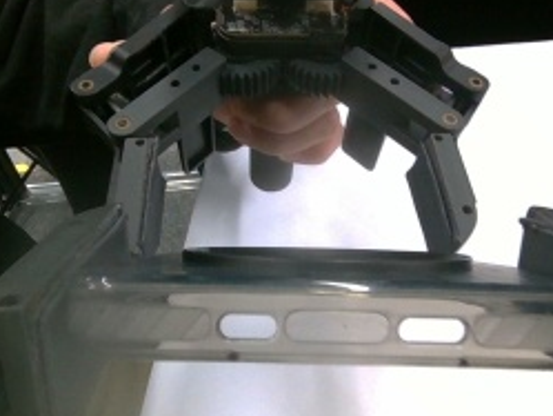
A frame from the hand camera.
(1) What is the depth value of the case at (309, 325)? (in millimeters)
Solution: Approximately 75mm
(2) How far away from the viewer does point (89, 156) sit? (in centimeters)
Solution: Approximately 47cm
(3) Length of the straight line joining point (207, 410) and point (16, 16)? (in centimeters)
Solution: Approximately 35cm
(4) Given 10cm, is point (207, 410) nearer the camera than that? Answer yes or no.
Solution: No
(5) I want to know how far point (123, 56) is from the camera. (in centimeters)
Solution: Approximately 17cm
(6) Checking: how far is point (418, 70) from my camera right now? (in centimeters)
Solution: Approximately 18cm
